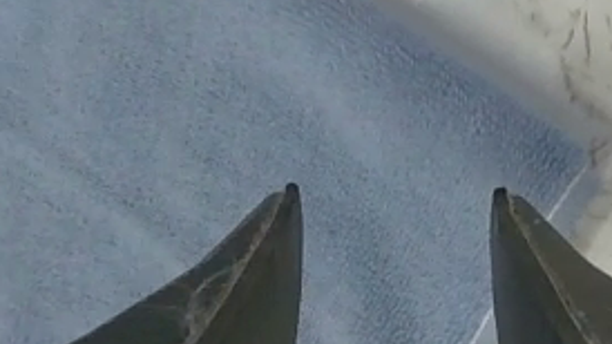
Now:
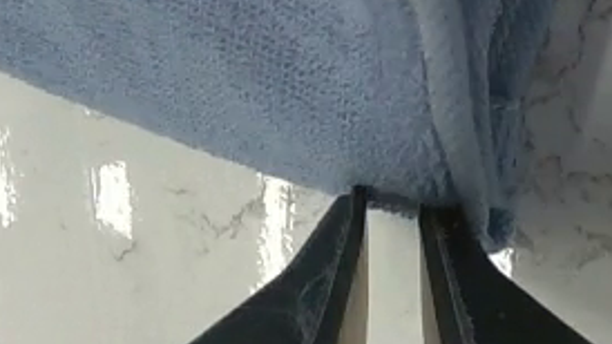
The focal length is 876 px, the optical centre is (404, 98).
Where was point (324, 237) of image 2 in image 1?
on the gripper
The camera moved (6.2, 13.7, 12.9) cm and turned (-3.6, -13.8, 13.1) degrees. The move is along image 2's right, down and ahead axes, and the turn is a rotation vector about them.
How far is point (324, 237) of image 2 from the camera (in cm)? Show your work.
Match in image 1: it moves with the camera, so can't triangulate
Depth by eye ≈ 12.3 cm
